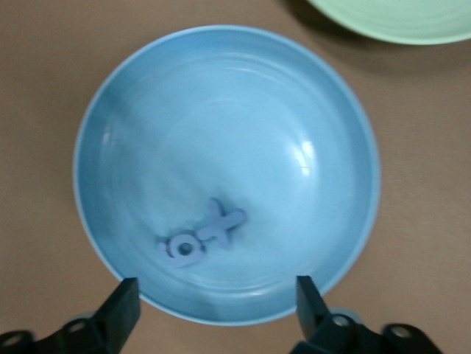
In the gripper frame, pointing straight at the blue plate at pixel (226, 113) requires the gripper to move up.
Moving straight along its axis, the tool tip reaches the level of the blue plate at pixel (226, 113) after 5.1 centimeters.
